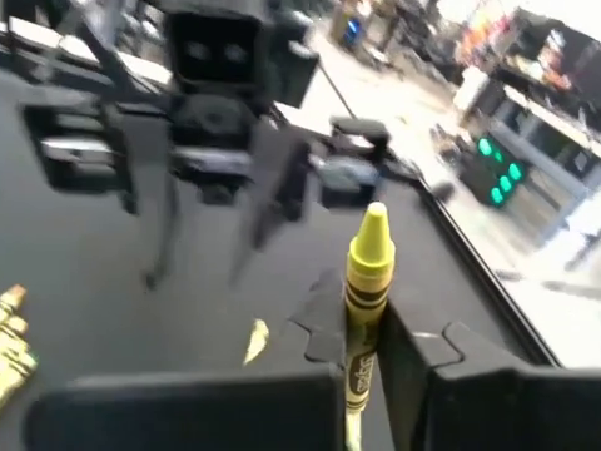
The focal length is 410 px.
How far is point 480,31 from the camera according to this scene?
14.174 feet

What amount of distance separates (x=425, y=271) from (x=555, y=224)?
3.016 metres

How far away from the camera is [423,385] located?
0.206ft

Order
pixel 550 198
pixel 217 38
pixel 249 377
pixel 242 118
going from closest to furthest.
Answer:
pixel 249 377 → pixel 217 38 → pixel 242 118 → pixel 550 198

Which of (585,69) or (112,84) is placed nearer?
(112,84)

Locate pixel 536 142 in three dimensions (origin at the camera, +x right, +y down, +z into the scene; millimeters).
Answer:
(1981, -698, 3295)

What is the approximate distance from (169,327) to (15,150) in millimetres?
256

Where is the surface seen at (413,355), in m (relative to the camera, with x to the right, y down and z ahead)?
(0.019, 0.022, 0.068)

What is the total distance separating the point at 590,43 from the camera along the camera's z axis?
3.286 m

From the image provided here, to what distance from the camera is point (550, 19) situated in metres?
3.365

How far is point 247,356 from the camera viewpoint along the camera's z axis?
32.0cm

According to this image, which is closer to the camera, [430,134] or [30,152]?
[30,152]

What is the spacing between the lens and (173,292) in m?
0.347

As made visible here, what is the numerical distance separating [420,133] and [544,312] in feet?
7.169

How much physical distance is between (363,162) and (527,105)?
146.14 inches

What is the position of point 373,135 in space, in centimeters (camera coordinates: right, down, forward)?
(3.8, -4.6, 20.6)

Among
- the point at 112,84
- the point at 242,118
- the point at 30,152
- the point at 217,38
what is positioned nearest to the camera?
the point at 217,38

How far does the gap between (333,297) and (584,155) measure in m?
3.539

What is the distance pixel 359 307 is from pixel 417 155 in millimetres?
3556

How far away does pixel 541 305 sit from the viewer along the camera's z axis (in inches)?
91.85

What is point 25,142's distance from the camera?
429mm

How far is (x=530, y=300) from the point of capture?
2.323 meters

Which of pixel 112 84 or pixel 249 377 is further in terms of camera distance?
pixel 112 84
